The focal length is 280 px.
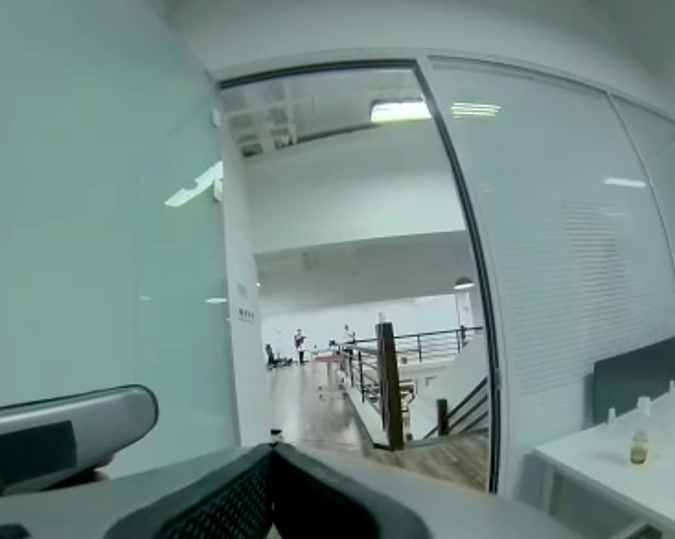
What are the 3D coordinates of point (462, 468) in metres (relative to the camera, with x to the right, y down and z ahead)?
(1.026, 1.459, 1.781)

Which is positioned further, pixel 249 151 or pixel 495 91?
pixel 249 151

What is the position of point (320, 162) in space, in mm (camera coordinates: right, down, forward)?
(-149, -1122, 2882)

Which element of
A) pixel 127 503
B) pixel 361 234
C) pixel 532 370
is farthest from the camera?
pixel 361 234

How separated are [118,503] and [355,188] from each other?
294.1 centimetres

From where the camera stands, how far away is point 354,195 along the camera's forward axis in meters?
2.824

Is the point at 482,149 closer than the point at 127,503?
No

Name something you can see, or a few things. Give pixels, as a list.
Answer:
- door (39, 238)

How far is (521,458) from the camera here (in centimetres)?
77.2

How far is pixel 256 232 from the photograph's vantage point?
271.8 centimetres

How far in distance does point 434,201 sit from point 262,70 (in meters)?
2.180

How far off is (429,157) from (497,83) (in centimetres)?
180.2

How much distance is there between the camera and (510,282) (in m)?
0.923

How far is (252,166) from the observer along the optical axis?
2.854 metres

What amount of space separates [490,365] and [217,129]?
138.7cm

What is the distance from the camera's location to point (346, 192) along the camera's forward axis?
2.830m

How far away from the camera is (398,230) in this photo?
2.776 meters

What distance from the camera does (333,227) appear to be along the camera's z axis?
276.2cm
